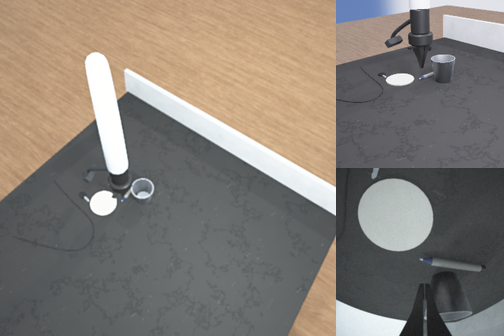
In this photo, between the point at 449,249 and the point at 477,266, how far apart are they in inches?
2.46

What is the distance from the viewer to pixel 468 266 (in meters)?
0.151

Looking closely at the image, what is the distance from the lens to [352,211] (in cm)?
10.9

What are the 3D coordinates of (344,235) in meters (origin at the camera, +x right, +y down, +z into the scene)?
(-0.131, -0.028, 0.137)

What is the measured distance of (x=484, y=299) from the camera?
293 mm

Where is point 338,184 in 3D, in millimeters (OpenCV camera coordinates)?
(-113, -89, 81)

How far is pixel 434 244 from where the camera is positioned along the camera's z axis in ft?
0.457

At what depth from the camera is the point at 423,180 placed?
8.4cm

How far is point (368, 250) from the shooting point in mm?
156

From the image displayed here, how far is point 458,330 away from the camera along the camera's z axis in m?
0.595

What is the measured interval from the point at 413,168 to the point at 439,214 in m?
0.061

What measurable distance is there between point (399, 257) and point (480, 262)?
0.474ft

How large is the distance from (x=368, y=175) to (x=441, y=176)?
0.269 feet

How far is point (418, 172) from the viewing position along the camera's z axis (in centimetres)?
7.9

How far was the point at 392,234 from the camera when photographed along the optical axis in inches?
5.02

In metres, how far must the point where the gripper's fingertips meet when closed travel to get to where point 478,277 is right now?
0.143

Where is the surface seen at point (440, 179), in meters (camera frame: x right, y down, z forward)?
(0.019, -0.075, 0.082)

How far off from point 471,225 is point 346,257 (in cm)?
23.9
